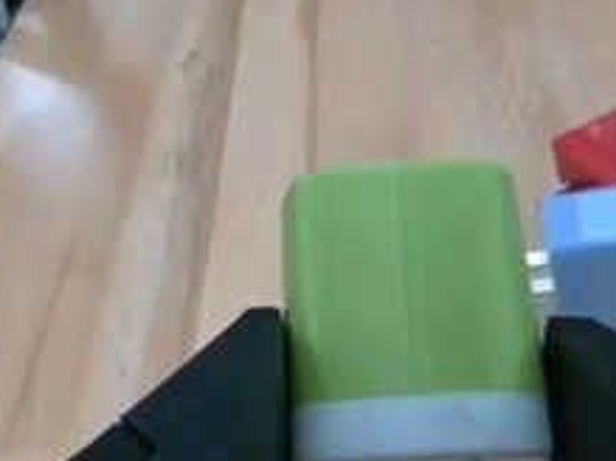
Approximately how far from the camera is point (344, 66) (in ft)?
1.51

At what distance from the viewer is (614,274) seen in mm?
270

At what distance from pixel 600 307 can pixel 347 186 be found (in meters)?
0.20

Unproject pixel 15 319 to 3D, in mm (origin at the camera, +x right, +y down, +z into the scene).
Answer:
(-125, 38, 394)

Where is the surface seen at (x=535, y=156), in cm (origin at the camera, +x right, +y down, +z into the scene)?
(9.2, -3.0, 36.6)

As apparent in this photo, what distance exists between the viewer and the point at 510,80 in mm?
409

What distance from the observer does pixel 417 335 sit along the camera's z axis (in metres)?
0.10

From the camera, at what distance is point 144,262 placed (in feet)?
1.30

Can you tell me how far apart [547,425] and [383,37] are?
1.287 feet

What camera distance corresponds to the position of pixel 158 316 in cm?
36.6

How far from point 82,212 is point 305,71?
132 millimetres

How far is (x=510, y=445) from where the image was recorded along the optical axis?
9.3cm

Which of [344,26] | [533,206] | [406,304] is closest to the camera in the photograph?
[406,304]

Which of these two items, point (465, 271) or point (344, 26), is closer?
point (465, 271)

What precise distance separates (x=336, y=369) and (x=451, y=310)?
0.01 meters

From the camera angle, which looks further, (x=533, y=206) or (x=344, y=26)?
(x=344, y=26)

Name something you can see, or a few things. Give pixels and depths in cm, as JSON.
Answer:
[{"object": "small green plug block", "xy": [409, 333], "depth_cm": 9.7}]

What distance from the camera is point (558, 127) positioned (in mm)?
374
